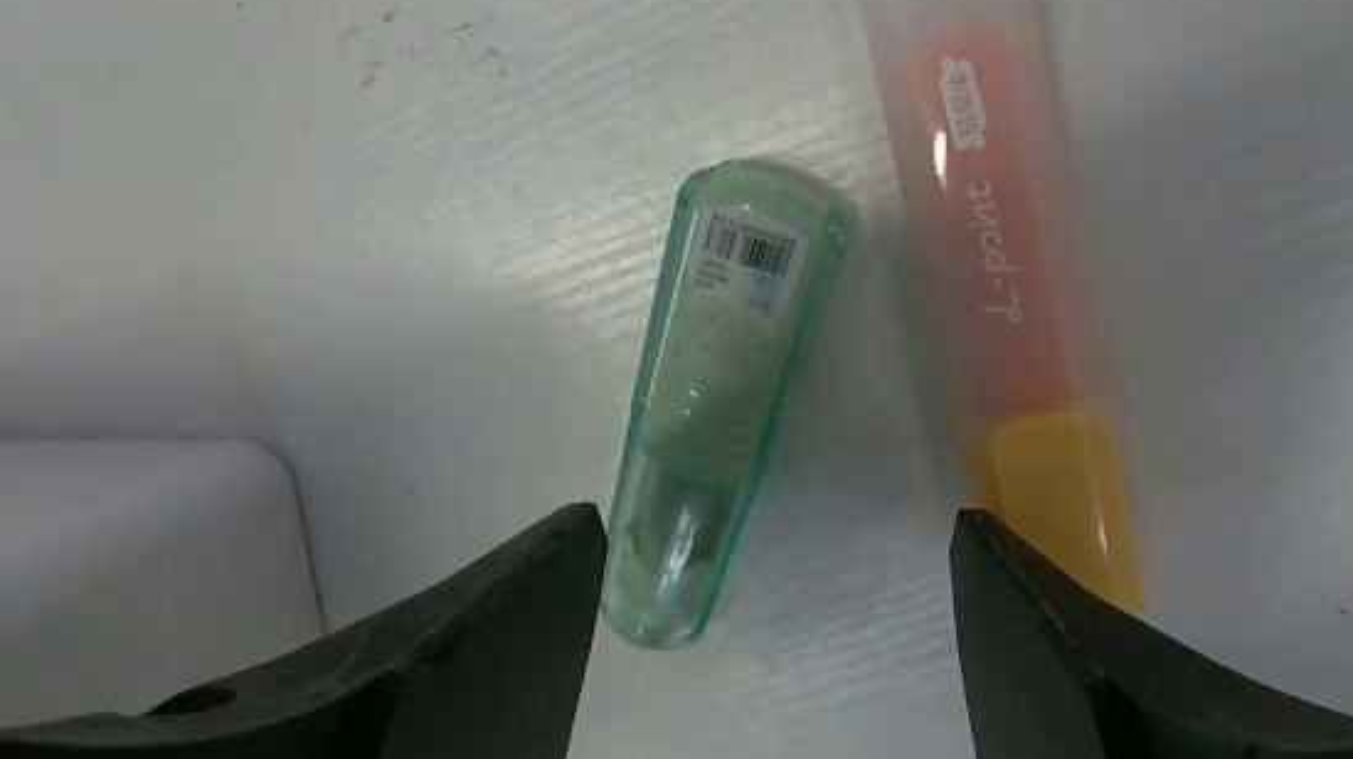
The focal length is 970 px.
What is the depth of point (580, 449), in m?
0.174
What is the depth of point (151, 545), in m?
0.147
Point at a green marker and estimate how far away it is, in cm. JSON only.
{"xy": [757, 237], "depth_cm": 14.9}
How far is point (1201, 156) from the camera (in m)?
0.145
